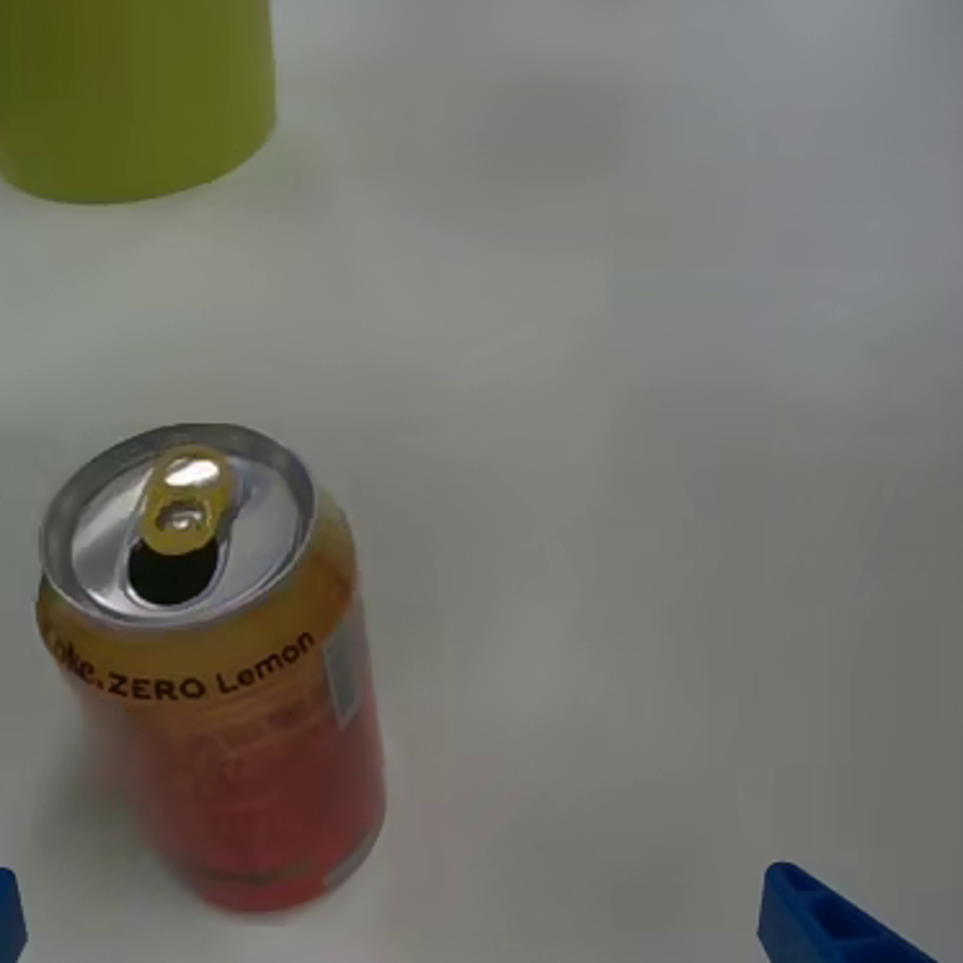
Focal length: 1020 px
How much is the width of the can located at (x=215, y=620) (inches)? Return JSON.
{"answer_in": 2.3}
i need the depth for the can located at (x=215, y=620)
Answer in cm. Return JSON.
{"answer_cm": 18.5}
